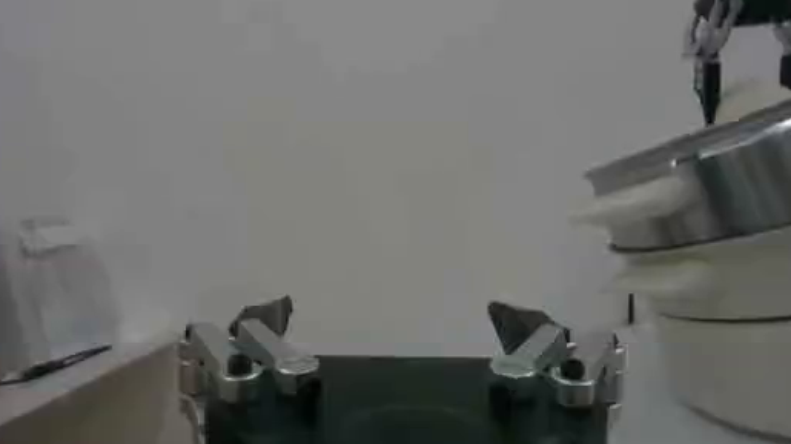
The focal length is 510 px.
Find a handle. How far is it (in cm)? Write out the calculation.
Pixel: (658, 197)
Opposite edges: (577, 223), (692, 187)
Apparent span = sqrt((692 - 577)^2 + (223 - 187)^2) = 121 px
True span ≈ 8.7 cm
Distance from the camera = focal length * true span / apparent span = 510 * 8.7 / 121 = 36.7 cm
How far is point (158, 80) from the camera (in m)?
0.709
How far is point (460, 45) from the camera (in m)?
0.706
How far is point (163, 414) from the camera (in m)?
0.676
